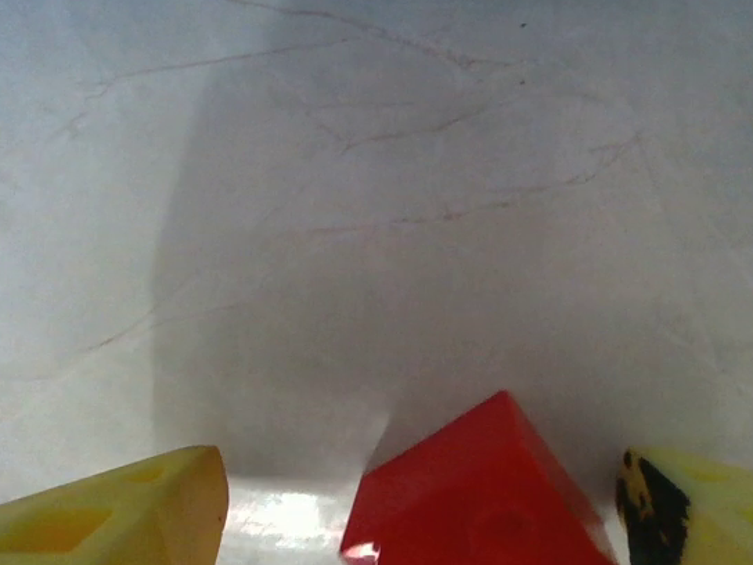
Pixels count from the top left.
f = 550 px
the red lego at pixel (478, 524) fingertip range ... 1.9 cm.
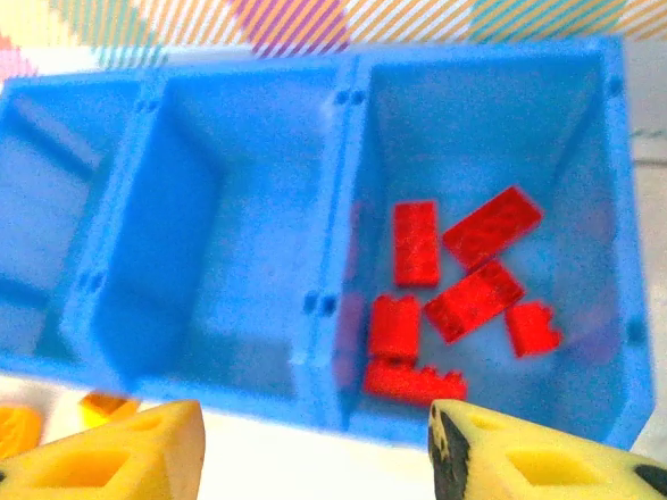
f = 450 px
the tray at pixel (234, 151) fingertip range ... 34.2 cm.
